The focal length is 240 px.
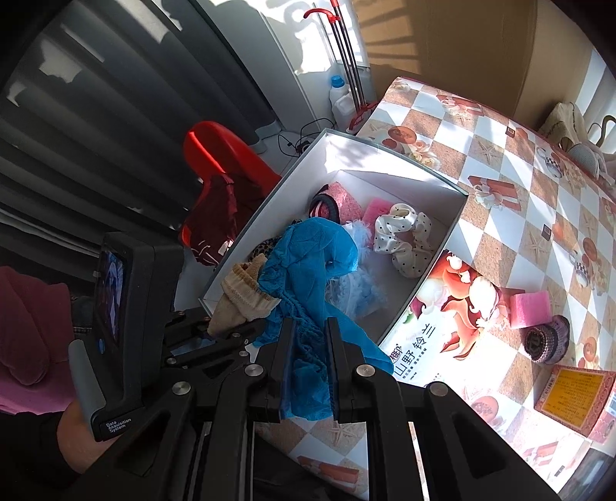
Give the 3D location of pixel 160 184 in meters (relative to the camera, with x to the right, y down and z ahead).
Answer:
(-0.656, -0.344, 0.847)

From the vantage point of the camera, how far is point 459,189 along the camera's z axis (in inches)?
8.26

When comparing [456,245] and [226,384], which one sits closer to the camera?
[226,384]

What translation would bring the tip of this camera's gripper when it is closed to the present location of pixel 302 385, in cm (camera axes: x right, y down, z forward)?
(-0.5, 2.4, -2.2)

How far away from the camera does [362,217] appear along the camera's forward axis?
33.2 centimetres

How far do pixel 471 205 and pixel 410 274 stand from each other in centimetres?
15.2

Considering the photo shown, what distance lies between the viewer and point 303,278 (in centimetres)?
14.0

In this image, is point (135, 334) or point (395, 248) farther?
point (395, 248)

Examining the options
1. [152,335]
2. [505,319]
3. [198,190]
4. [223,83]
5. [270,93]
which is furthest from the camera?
[198,190]

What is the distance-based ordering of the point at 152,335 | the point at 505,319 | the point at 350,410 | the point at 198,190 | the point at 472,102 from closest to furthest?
1. the point at 350,410
2. the point at 152,335
3. the point at 505,319
4. the point at 472,102
5. the point at 198,190

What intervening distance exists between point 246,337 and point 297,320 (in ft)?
0.268

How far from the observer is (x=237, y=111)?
935mm

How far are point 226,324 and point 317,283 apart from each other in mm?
101

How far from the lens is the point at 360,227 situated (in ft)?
0.979

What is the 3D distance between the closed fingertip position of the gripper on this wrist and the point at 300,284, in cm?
2.7

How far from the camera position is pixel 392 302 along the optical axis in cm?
29.7

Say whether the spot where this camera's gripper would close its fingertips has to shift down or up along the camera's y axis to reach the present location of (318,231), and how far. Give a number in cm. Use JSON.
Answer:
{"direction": "up", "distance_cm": 5.8}

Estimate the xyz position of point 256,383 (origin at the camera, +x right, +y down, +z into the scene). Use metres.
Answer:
(-0.019, 0.041, 0.073)

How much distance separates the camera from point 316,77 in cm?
80.1

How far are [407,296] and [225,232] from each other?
1.949 feet

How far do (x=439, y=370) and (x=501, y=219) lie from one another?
0.797 feet

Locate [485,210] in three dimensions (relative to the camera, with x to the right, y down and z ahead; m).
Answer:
(0.262, -0.080, 0.279)

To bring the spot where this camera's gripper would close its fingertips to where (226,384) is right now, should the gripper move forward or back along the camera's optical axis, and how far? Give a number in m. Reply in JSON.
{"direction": "back", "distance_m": 0.060}

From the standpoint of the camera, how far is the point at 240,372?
77mm

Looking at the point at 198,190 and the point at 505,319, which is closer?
the point at 505,319

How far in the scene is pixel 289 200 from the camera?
0.313 meters

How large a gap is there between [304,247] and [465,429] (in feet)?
0.426
